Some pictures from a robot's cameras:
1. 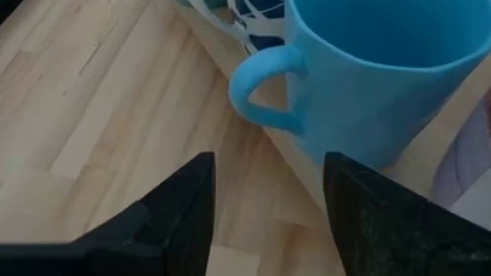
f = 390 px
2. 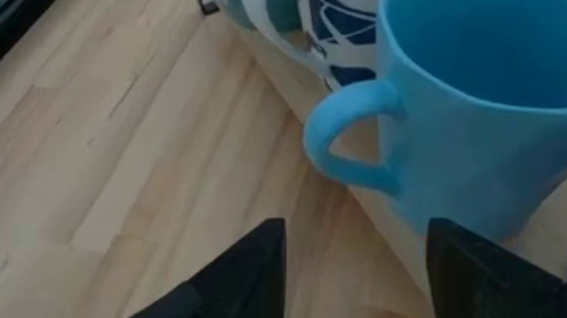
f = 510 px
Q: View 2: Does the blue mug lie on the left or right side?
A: right
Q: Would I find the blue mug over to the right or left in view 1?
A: right
